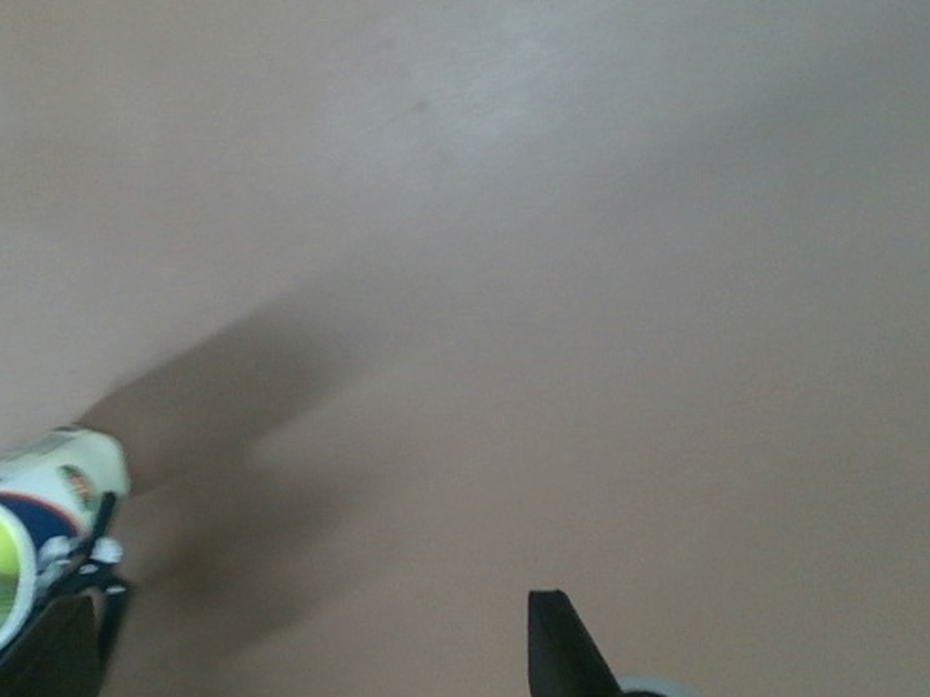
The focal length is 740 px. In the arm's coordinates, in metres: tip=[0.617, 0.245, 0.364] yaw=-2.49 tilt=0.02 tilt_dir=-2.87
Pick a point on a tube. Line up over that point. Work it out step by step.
Tube: at (65, 470)
Where the gripper would land: (334, 360)
Offset right in the picture ~ -0.146 m
Offset up in the picture ~ -0.038 m
Picture right, in the arm's axes = (cos(yaw), sin(yaw)) = (cos(-2.49), sin(-2.49)) = (-0.795, -0.606)
Picture up, in the arm's axes = (-sin(yaw), cos(yaw)) = (0.606, -0.795)
Move = offset right * picture right + offset up * picture up = -0.146 * (-0.795, -0.606) + (-0.038) * (0.606, -0.795) = (0.093, 0.119) m
New position = tip + move = (0.617, 0.245) + (0.093, 0.119) = (0.710, 0.364) m
Length of the move = sqrt(0.093**2 + 0.119**2) = 0.151 m
Lined up before moving (within 0.02 m)? 0.151 >= 0.02, so no
